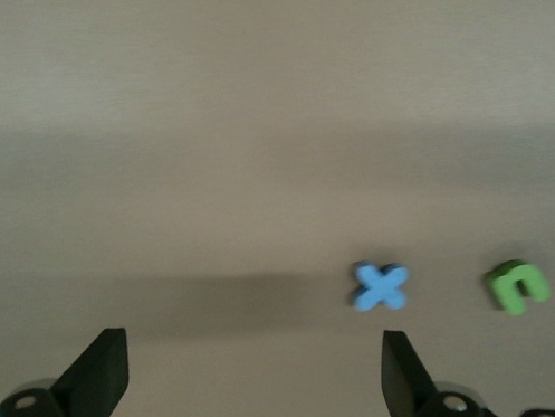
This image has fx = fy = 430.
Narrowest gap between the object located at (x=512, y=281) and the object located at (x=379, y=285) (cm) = 4.1
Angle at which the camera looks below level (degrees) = 79
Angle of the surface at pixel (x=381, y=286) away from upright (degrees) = 87
